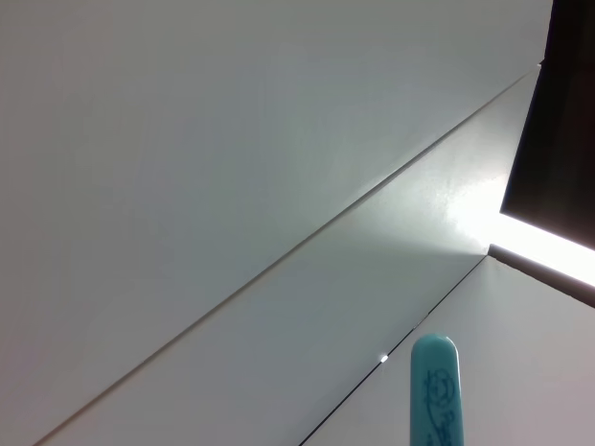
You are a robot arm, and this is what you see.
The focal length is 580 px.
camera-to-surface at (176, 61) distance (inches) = 15.4
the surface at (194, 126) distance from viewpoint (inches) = 16.8
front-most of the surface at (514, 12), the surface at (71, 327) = surface at (71, 327)
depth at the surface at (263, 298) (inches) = 23.6
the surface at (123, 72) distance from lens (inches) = 14.4
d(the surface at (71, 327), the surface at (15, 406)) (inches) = 2.6
